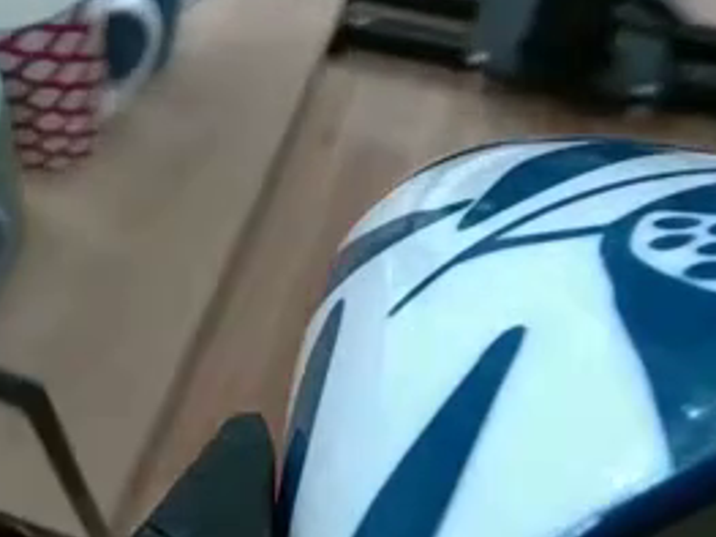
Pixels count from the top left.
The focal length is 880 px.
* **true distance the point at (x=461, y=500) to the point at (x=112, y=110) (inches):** 18.2
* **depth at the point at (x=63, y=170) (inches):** 19.4
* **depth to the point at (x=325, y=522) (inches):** 3.0
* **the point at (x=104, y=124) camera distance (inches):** 19.5
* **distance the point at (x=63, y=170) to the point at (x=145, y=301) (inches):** 4.2
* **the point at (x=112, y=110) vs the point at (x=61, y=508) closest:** point at (x=61, y=508)
